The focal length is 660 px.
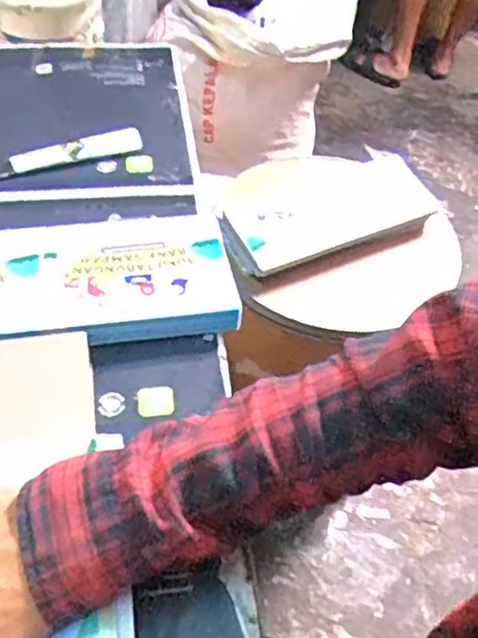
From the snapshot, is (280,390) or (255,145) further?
(255,145)

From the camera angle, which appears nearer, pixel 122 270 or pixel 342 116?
pixel 122 270

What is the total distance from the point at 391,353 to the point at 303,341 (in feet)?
1.758

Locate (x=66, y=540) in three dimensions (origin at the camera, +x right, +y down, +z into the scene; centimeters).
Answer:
(-9.0, 11.6, 35.4)

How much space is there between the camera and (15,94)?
741 mm

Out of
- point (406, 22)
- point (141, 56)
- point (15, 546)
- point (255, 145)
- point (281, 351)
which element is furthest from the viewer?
point (406, 22)

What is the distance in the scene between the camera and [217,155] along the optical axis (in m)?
1.561

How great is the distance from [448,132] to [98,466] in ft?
6.811

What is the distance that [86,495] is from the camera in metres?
0.361

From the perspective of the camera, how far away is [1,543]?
36.3cm

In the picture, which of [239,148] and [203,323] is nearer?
[203,323]

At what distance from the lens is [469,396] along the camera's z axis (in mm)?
325

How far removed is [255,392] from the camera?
383 mm

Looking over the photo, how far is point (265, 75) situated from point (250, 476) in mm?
1110

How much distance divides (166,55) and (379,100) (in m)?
1.652

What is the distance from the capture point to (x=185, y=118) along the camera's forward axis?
2.465 feet

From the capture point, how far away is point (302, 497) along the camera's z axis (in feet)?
1.225

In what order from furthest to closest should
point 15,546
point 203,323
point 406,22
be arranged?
1. point 406,22
2. point 203,323
3. point 15,546

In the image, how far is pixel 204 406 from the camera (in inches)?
19.54

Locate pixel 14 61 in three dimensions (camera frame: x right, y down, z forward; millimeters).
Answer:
(-265, -303, 772)

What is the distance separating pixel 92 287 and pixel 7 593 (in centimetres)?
24.9

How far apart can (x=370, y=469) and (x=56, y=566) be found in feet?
0.572

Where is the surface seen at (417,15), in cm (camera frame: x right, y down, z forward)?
(56.7, -96.7, 206.3)
